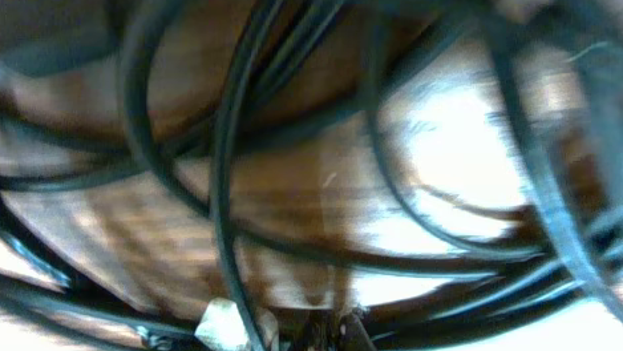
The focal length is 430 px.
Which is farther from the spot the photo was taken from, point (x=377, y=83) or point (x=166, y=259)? point (x=166, y=259)
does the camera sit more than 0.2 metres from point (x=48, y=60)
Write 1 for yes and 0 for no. 0
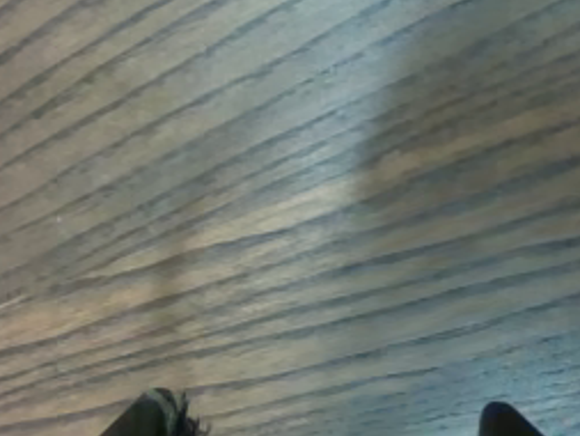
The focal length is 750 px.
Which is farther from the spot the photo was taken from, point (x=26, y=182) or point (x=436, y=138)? point (x=26, y=182)
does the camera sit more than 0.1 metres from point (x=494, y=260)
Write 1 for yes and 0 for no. 1
